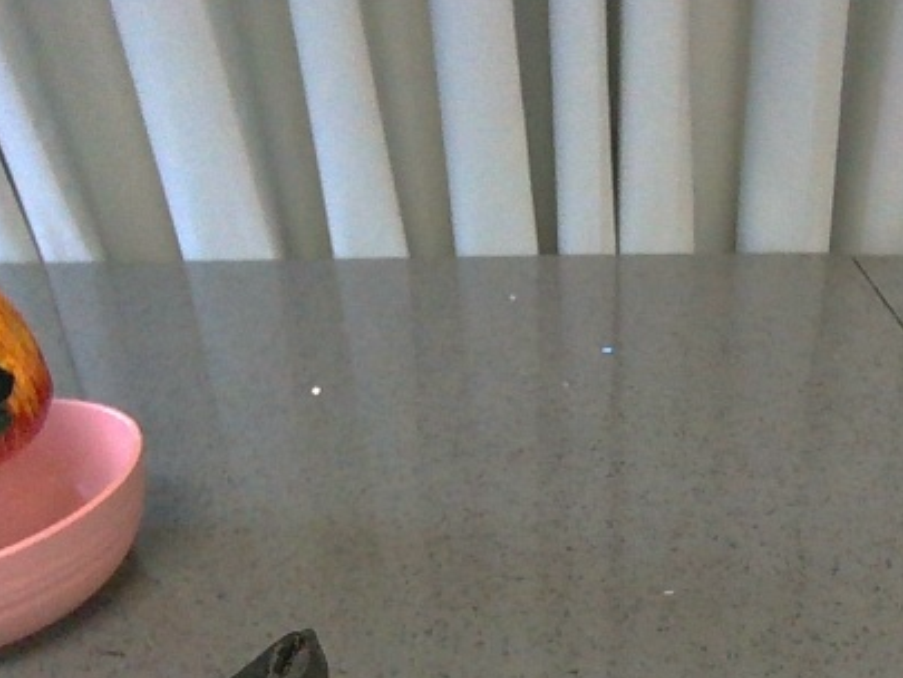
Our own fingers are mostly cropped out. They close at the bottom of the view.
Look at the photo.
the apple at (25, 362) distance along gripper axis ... 7.2 inches.
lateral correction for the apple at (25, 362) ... Left.
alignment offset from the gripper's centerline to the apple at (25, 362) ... 7.4 inches to the left, then 1.9 inches down.
